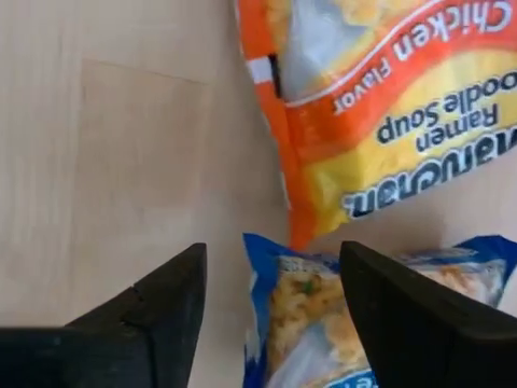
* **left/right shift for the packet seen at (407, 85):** 1.8 inches right
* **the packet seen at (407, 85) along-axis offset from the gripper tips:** 1.0 inches
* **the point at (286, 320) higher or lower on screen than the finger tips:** Lower
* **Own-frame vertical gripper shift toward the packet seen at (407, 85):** Up
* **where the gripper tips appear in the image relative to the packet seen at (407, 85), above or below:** Below
